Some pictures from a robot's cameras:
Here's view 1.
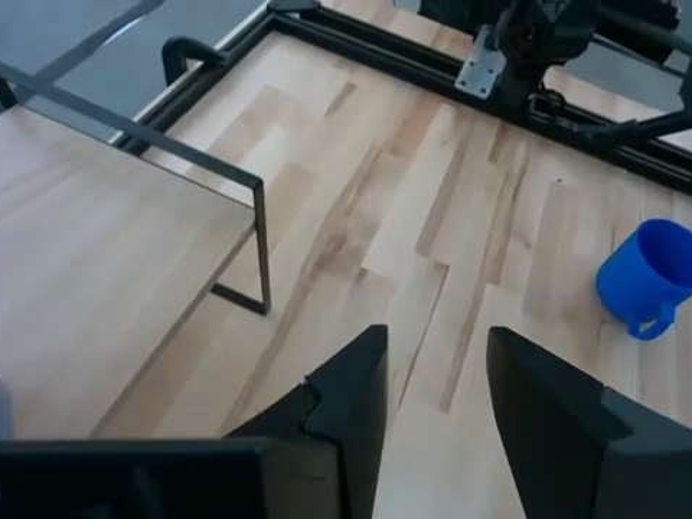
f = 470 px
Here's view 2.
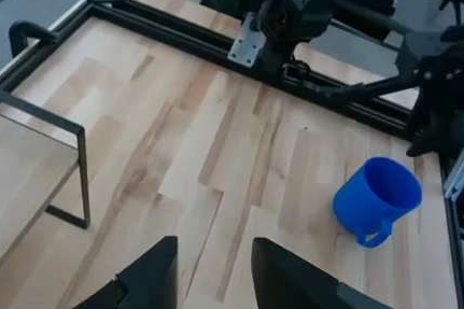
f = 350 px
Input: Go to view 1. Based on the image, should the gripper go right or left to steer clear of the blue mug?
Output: Left
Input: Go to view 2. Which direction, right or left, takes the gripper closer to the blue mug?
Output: Right
